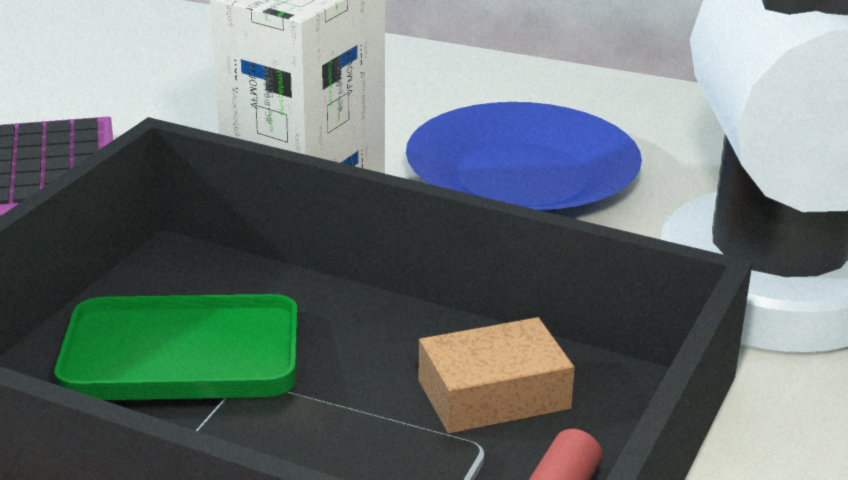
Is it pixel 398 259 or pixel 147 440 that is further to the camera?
pixel 398 259

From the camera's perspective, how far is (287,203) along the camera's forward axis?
860 mm

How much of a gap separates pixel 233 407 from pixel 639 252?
229 millimetres

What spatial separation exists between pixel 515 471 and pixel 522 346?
0.074 meters

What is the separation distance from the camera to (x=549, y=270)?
799mm

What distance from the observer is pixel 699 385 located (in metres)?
0.691

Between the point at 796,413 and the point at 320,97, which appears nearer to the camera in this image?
the point at 796,413

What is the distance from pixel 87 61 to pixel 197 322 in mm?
413

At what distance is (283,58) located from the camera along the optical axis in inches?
32.65

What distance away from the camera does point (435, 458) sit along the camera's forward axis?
71.1cm

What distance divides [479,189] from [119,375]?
30.6 cm

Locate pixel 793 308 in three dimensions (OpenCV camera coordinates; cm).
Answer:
(20.5, 3.8, 79.8)

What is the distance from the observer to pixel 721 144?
1.041 metres

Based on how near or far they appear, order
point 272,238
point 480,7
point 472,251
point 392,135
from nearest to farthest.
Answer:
point 472,251 → point 272,238 → point 392,135 → point 480,7

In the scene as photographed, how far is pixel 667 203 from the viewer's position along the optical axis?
965 millimetres

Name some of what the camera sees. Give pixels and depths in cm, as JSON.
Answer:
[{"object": "tray", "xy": [180, 347], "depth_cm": 78.8}, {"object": "phone", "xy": [342, 440], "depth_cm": 72.2}]

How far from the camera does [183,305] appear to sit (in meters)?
0.827

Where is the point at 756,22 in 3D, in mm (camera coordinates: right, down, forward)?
(178, -116, 770)
